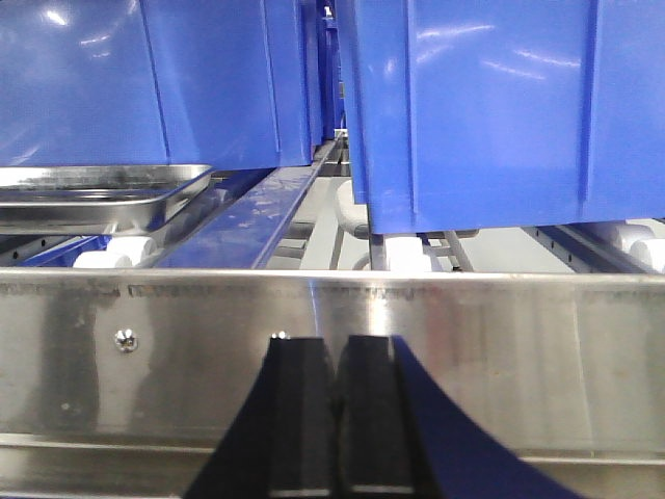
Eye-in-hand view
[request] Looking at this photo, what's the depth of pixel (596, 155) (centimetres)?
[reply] It's about 31.2 cm away.
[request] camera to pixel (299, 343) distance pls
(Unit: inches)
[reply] I'd say 4.4 in.
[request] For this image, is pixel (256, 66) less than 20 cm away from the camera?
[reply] no
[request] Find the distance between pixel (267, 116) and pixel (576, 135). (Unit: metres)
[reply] Close to 0.269 m.
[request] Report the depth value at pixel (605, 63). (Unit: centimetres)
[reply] It's roughly 28.6 cm from the lens.
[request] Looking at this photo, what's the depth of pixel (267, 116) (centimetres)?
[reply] 47.5 cm, roughly.
